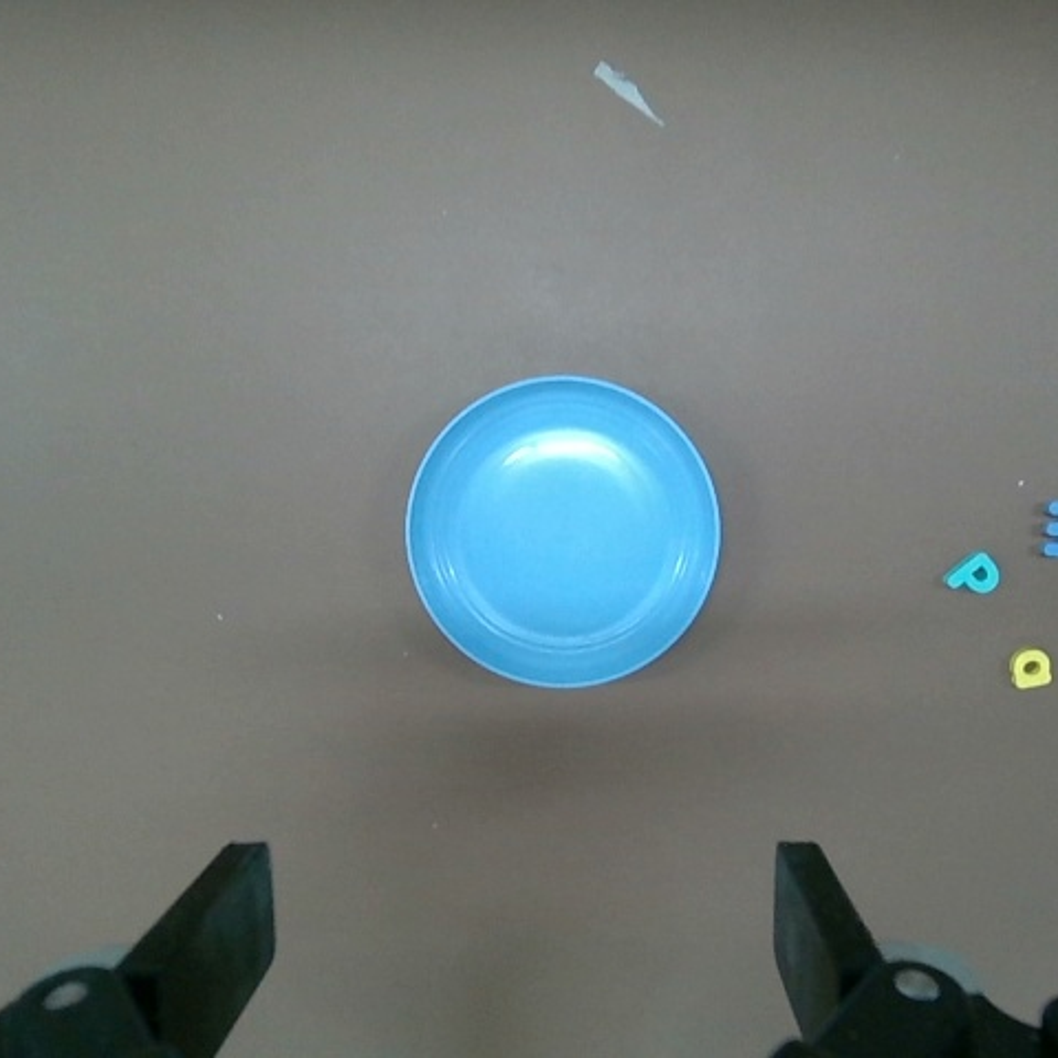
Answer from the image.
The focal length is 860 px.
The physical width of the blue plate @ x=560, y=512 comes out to 198 mm.
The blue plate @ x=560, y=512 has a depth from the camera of 554 mm.
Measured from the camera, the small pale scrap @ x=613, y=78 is 530 mm away.
